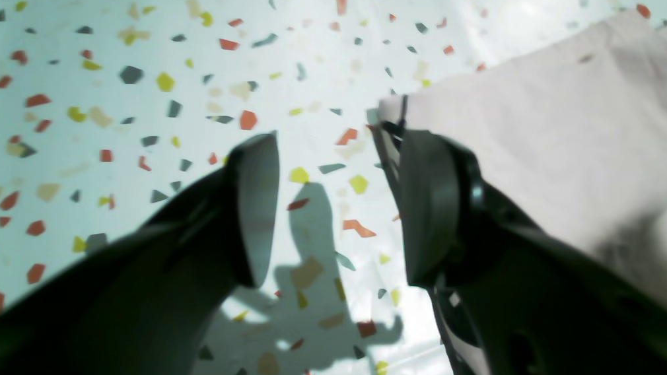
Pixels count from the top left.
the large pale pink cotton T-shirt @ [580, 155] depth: 22.2 centimetres
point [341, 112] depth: 23.4 centimetres
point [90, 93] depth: 23.7 centimetres
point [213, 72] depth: 24.2 centimetres
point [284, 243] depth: 21.0 centimetres
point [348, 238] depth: 21.1 centimetres
